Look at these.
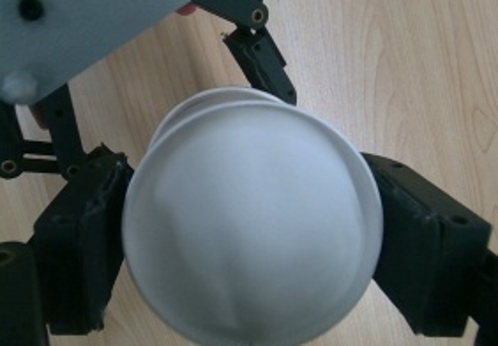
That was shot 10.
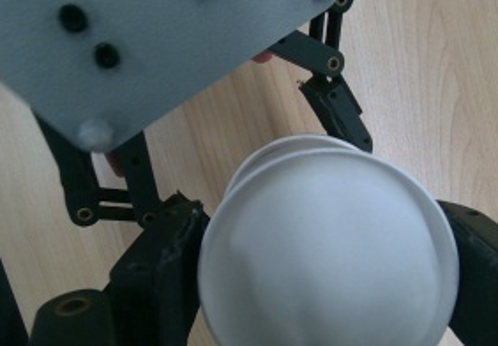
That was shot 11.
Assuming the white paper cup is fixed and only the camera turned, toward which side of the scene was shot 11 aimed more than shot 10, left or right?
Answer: Left
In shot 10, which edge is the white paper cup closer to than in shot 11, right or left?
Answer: Left
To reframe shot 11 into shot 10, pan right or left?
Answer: Right
